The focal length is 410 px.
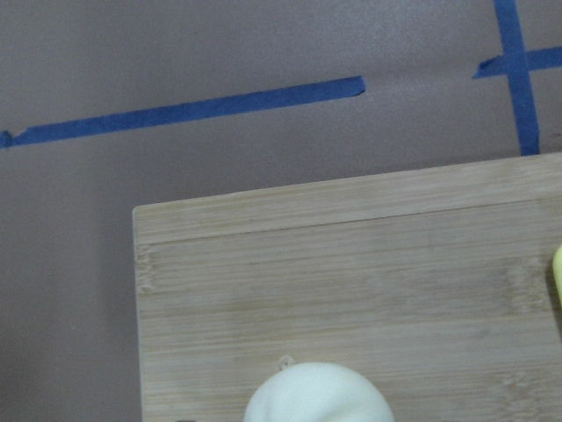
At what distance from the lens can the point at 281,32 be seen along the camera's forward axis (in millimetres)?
212

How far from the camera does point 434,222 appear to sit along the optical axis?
0.573 ft

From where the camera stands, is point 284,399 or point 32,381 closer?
point 284,399

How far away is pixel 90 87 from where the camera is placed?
223mm

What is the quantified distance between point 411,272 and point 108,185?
158 mm

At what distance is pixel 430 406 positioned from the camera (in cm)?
16.6

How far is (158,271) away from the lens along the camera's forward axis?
18.8cm

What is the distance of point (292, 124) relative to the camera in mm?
205

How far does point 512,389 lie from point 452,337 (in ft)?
0.10

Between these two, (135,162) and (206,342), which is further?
(135,162)

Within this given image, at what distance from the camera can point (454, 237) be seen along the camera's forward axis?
17.3 cm

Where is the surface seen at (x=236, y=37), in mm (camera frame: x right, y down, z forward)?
(-24, -91, 215)

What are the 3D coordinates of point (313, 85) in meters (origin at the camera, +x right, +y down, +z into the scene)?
(0.016, -0.063, 0.206)

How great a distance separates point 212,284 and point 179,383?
0.05 meters

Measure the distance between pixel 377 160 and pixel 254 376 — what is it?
115 mm

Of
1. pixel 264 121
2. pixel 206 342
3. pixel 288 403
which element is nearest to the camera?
pixel 288 403

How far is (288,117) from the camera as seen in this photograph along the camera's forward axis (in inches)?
8.10

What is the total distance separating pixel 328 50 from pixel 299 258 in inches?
4.22

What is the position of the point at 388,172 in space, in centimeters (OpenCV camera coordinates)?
(5.1, -1.8, 19.5)

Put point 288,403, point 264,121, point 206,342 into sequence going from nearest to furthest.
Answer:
point 288,403
point 206,342
point 264,121

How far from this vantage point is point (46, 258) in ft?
0.70

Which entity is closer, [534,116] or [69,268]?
[534,116]
